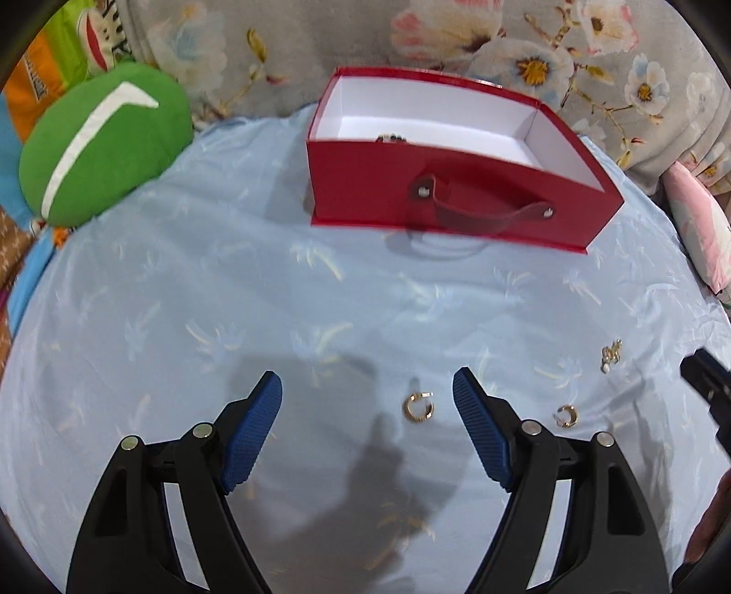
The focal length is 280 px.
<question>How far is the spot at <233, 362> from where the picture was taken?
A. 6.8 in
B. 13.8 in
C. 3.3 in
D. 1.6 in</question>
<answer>A</answer>
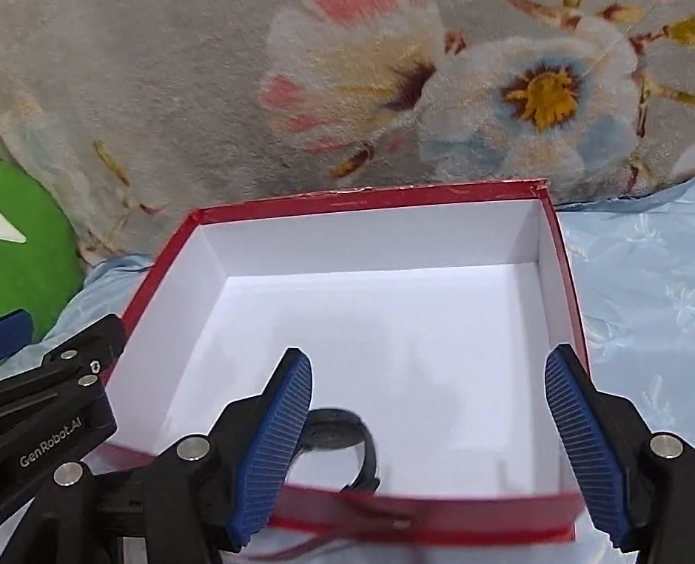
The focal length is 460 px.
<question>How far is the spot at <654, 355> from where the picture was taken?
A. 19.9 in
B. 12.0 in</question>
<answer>B</answer>
